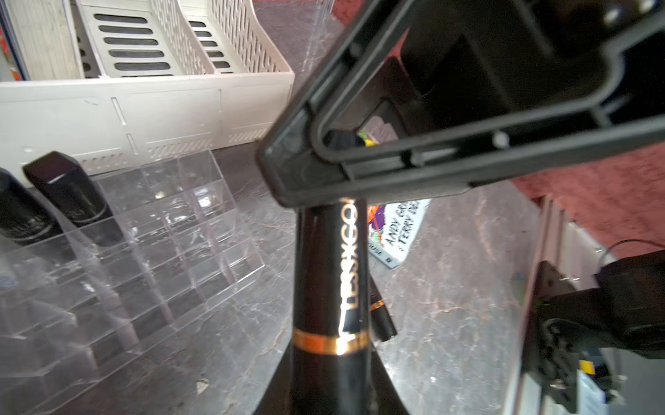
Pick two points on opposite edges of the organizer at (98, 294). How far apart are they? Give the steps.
Real size ≈ 10.4 cm
Edges: (63, 217), (148, 349)
Size in pixels = sqrt((148 - 63)^2 + (349 - 217)^2) = 157 px
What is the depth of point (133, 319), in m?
0.179
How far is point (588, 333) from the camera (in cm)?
26.6
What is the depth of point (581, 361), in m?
0.295
